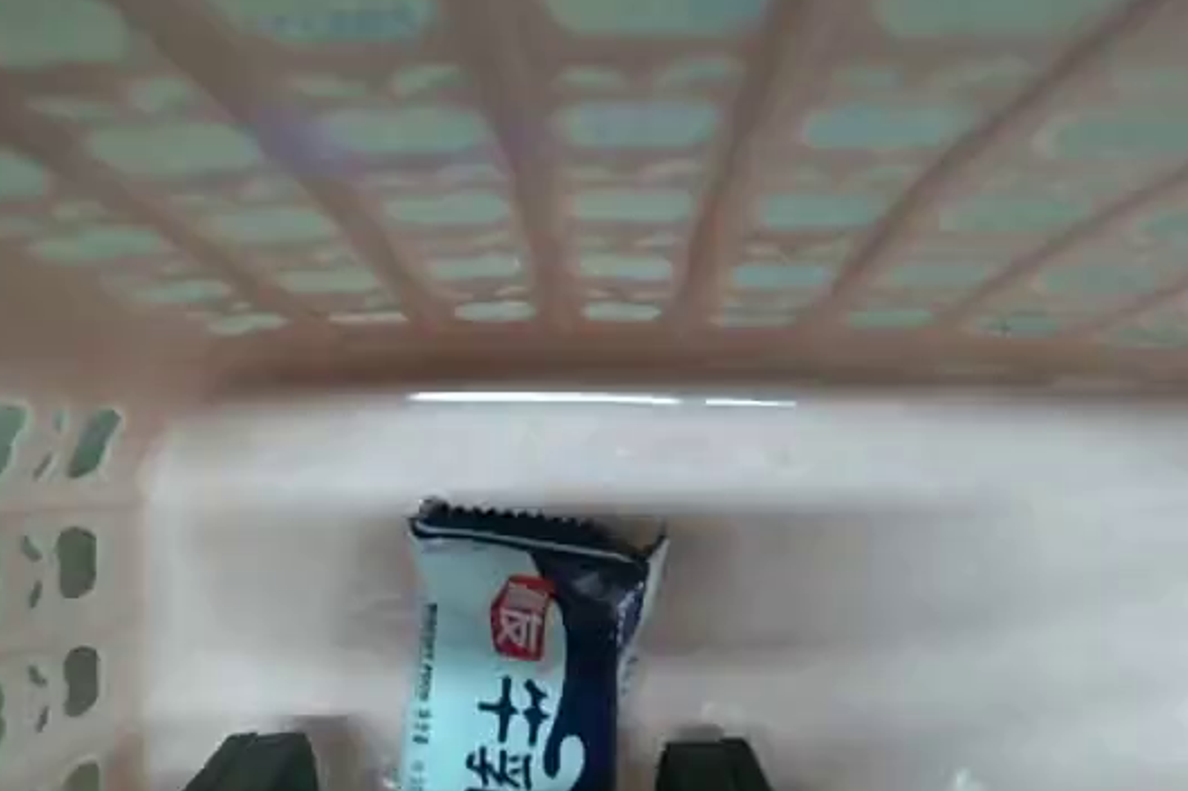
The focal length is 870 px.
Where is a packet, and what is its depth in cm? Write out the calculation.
Position in the image: (536, 599)
Edge pixels: (405, 746), (612, 772)
Span in the image = √((612 − 405)² + (772 − 746)²) = 209 px
True span ≈ 3.8 cm
Depth = focal length × true span / span in the image = 870 × 3.8 / 209 = 15.8 cm
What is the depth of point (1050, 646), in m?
0.169
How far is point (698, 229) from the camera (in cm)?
10.4
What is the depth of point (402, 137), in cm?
8.0
